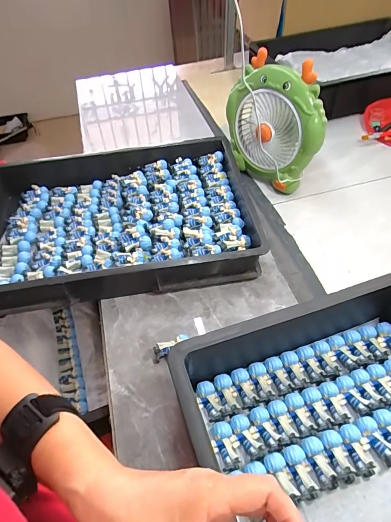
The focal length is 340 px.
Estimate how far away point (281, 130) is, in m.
0.805
